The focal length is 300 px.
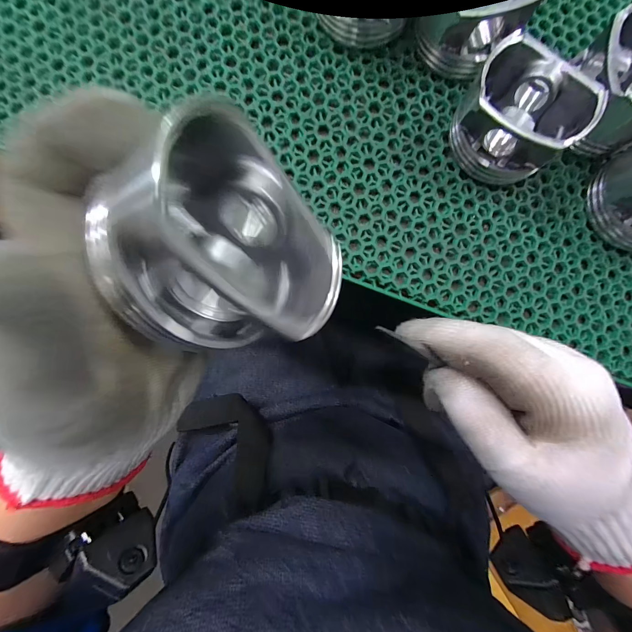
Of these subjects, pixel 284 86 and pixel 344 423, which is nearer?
pixel 284 86

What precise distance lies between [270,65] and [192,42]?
0.197 feet

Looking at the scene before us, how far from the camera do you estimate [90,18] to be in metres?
0.219

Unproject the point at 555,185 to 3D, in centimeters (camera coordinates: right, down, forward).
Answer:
(18.8, -10.2, 23.4)

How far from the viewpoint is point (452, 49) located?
21.6 cm

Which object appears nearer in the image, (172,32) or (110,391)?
(110,391)

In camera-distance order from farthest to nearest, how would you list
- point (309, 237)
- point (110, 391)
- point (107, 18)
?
point (107, 18) → point (309, 237) → point (110, 391)

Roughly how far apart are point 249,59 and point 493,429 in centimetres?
29.0

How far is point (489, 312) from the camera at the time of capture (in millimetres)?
229

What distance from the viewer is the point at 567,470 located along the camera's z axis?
0.120m

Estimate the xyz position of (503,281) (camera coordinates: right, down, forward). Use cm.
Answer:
(14.4, -2.6, 22.9)

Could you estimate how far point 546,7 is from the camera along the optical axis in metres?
0.238

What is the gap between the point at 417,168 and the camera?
0.753 feet

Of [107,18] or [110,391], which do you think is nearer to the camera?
[110,391]

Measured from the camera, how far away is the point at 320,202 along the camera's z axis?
0.225 metres

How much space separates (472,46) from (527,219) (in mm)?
127

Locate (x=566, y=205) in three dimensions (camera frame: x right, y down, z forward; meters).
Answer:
(0.194, -0.086, 0.233)

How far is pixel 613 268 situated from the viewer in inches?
9.16

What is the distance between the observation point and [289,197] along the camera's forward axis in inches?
4.47

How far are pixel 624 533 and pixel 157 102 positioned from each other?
0.370m

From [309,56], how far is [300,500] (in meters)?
0.336

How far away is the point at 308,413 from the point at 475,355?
24.5cm

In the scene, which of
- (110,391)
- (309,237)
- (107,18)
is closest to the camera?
(110,391)
